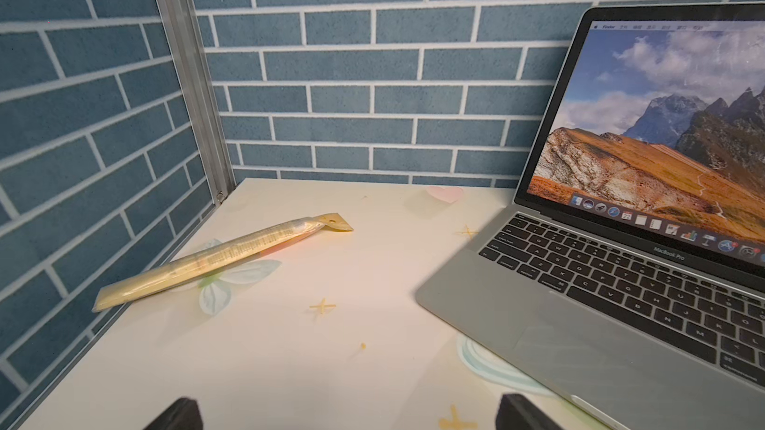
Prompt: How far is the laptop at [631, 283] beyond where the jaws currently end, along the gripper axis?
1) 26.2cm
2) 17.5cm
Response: 2

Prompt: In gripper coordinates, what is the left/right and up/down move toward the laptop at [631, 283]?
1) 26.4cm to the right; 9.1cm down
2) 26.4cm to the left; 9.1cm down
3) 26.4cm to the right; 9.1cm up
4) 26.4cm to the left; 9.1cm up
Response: 1

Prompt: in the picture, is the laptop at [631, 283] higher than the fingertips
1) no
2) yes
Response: 2

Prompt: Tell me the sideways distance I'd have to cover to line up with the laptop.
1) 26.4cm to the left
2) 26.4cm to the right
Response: 2

